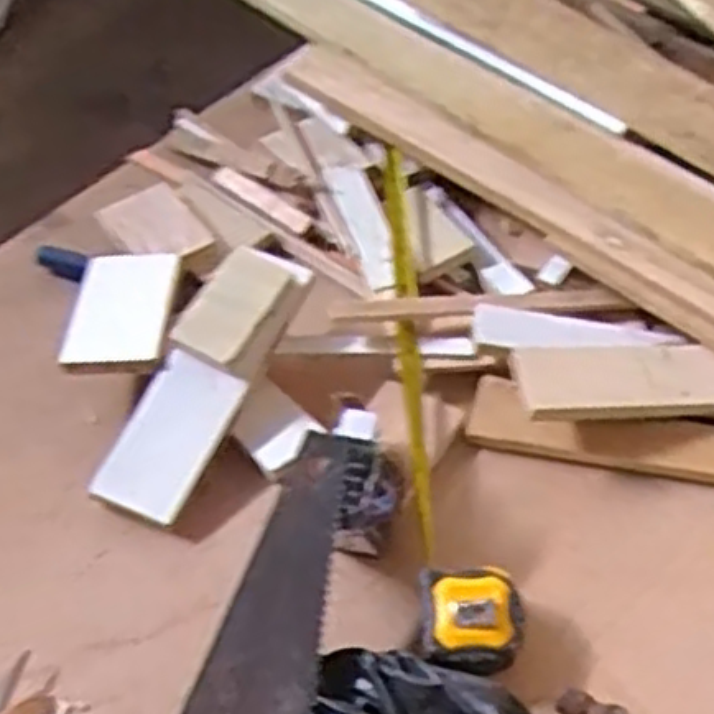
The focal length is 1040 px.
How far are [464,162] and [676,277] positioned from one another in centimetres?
25.9

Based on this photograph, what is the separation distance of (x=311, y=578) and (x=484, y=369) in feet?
0.942

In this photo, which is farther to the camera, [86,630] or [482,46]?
[482,46]

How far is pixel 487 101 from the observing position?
1123 millimetres

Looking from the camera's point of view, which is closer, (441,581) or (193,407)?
(441,581)

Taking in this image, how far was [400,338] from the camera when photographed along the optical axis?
0.978 m

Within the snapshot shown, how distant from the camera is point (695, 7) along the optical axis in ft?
3.560

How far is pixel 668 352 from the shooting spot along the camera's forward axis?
3.140ft

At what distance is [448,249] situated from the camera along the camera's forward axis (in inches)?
43.60

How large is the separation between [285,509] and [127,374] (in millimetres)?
241

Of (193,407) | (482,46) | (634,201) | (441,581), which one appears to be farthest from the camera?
(482,46)

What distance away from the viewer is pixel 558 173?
3.496 ft

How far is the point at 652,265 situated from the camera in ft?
3.307

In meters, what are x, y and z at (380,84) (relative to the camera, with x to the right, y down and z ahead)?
(0.027, -0.295, 1.155)

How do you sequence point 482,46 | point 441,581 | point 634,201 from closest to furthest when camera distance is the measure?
point 441,581 → point 634,201 → point 482,46

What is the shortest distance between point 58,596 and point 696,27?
85.1 centimetres

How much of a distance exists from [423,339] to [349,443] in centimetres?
18.8

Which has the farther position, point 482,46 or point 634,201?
point 482,46

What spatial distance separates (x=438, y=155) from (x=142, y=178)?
1.052 ft

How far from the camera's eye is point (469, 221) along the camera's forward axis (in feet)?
3.684

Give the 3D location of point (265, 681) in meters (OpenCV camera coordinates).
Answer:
(-0.065, 0.231, 0.729)

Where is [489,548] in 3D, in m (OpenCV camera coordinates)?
(0.111, 0.160, 0.856)

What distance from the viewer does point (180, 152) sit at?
49.07 inches
